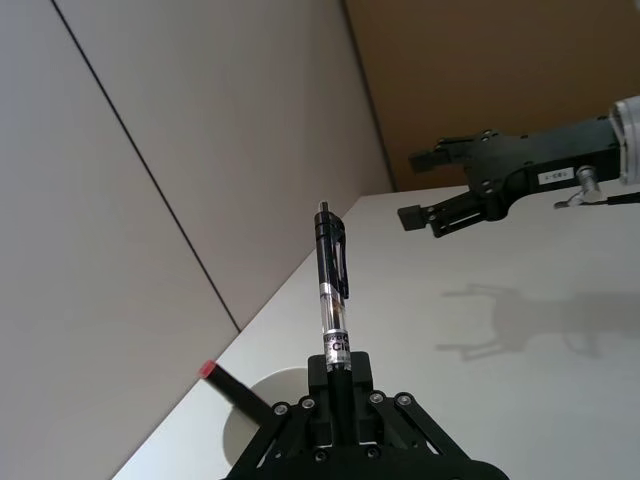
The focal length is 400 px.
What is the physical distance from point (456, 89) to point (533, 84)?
5.43 inches

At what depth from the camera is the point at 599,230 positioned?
568mm

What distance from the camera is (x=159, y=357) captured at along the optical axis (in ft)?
1.49

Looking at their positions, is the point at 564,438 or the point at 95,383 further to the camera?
the point at 95,383

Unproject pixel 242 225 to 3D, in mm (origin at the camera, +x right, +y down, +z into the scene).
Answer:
(-113, -12, 566)

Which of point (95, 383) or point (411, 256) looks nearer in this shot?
point (95, 383)

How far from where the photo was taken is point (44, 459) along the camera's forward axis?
359mm

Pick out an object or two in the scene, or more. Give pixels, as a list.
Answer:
- slim black-and-clear plastic pen [333,290]

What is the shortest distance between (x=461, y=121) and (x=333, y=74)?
0.28 metres

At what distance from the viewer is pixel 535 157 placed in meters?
0.28

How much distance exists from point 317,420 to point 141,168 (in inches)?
15.27

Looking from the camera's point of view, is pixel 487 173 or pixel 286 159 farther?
pixel 286 159

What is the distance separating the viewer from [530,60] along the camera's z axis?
69.7 cm

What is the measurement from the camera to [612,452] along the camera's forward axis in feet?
1.00

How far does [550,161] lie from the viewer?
0.883 ft

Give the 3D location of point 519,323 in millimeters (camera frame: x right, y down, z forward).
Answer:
(223, 101, 441)

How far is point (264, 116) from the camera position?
0.60 meters

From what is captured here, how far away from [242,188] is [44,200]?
9.86 inches
